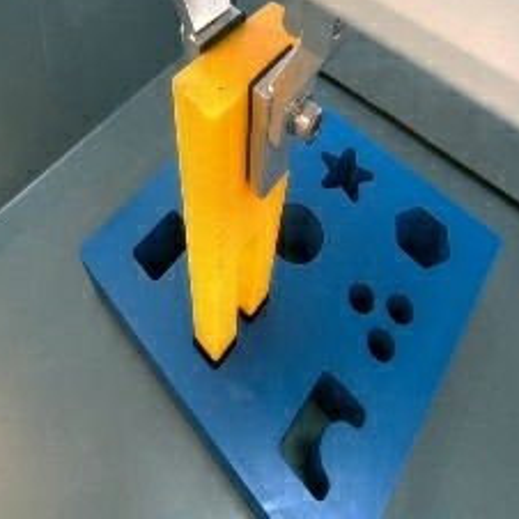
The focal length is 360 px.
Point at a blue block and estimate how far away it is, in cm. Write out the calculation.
Pixel: (373, 297)
Endpoints: (192, 421), (429, 183)
Size in the image = sqrt((429 - 192)**2 + (421 - 183)**2) = 336 px
Real size ~ 23.3 cm
Distance from the camera = focal length * real size / size in the image = 360 * 23.3 / 336 = 25.0 cm
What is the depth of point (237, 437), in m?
0.209
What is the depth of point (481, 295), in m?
0.304
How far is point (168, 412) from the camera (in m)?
0.263
